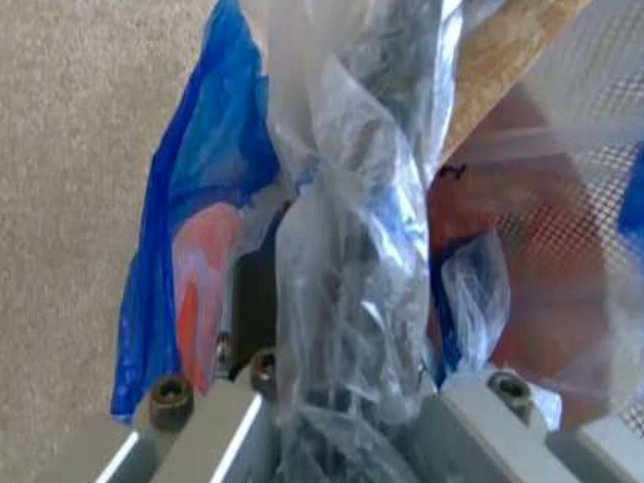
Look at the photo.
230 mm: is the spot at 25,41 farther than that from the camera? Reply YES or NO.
YES

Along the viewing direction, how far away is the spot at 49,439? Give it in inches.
14.0

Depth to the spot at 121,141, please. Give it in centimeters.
41.5

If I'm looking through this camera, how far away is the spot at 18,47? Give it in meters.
0.379

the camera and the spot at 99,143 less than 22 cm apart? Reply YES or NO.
NO

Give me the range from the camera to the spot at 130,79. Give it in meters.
0.428

